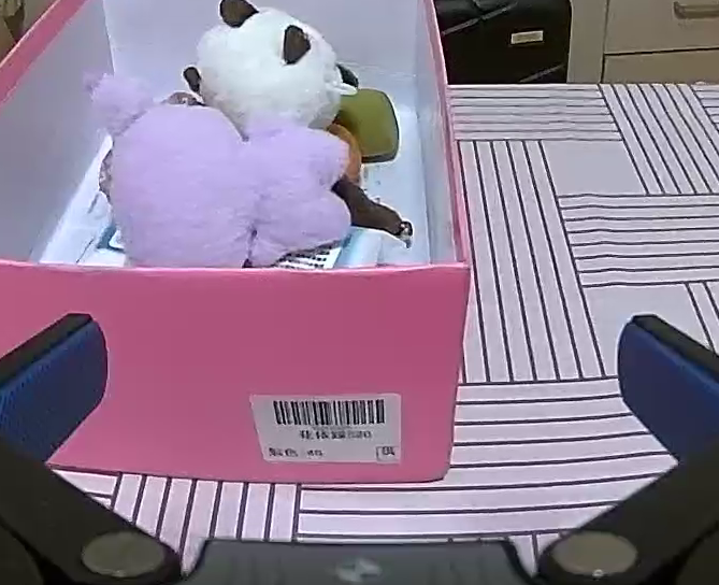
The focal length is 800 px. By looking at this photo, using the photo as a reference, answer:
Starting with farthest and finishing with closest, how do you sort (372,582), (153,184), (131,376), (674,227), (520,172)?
(520,172)
(674,227)
(153,184)
(131,376)
(372,582)

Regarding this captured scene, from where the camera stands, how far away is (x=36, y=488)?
77 millimetres

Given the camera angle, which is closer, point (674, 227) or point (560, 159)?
point (674, 227)

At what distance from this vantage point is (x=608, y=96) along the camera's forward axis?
1.715ft

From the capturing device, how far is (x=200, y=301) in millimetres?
235

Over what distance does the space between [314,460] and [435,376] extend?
6.3cm

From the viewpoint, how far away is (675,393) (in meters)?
0.12

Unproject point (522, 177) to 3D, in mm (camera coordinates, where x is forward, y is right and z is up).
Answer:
(456, 95, 65)

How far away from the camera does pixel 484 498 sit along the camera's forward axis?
0.30 m

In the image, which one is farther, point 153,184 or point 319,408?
point 153,184

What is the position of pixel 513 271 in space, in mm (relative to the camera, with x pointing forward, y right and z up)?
(395, 76, 9)

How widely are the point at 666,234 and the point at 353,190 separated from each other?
0.18 m

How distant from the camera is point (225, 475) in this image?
0.30 metres

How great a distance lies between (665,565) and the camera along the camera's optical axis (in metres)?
0.06

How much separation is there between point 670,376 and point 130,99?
26.4cm

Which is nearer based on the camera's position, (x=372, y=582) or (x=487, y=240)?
(x=372, y=582)

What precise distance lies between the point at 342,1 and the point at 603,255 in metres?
0.21

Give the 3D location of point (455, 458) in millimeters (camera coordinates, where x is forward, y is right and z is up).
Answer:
(312, 37, -66)

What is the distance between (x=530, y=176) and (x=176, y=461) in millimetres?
265

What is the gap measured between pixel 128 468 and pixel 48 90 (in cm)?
20.5

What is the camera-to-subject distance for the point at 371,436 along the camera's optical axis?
281 mm

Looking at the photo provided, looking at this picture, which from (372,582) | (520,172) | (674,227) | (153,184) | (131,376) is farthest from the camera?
(520,172)

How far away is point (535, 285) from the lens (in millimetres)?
385
